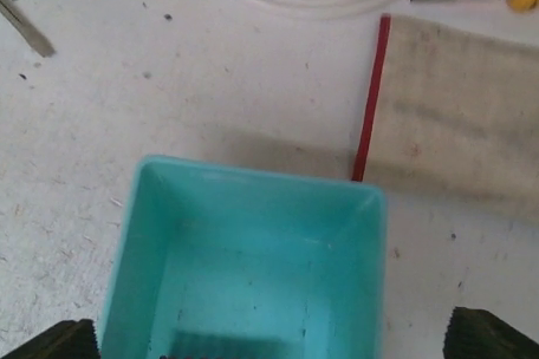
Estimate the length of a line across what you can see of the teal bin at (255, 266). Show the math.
Physical size ≈ 10.5 cm
Edge pixels: (106, 309), (381, 319)
Size in the image = √((381 − 106)² + (319 − 309)²) = 275 px
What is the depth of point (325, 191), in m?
0.204
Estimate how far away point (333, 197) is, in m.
0.208
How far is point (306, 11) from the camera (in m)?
0.313
